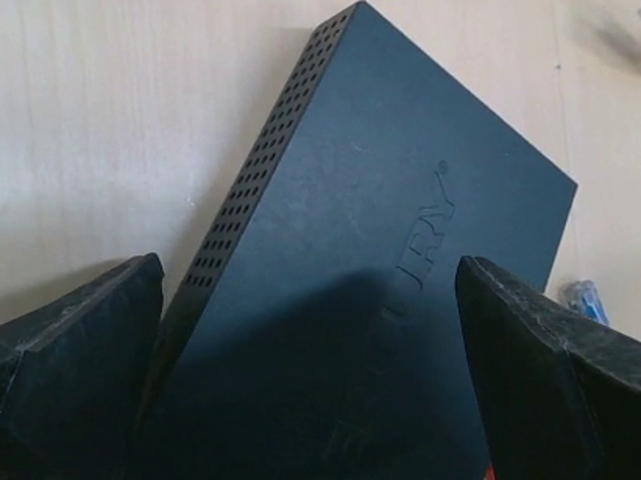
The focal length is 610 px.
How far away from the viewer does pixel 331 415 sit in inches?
6.02

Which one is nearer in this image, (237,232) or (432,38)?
(237,232)

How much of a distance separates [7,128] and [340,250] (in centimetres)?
8.4

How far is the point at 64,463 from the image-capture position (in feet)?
0.328

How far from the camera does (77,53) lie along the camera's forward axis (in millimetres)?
149

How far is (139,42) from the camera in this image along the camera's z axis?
0.157m

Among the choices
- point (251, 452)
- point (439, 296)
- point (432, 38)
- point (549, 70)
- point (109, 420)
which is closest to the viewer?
point (109, 420)

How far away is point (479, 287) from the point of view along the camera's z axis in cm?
12.8

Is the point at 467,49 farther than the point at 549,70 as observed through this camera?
No

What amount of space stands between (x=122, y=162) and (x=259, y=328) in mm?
55

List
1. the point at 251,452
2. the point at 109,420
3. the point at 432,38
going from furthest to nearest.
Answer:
the point at 432,38 > the point at 251,452 > the point at 109,420

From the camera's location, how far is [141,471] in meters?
0.130

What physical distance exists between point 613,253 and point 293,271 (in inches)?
6.36

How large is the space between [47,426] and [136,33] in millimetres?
103

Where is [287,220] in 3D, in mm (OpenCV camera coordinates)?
(-8, -5, 149)

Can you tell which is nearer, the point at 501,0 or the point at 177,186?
the point at 177,186

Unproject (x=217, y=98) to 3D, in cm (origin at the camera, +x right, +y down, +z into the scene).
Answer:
(-2.8, -3.9, 16.7)

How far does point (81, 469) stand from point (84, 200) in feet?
0.220

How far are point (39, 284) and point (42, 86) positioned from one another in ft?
0.155

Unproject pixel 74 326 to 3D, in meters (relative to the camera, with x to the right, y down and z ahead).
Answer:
(-0.041, 0.014, 0.103)

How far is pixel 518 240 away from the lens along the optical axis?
18.7 centimetres

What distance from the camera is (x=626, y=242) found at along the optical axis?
0.828 feet

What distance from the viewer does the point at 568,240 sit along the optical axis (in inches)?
9.24
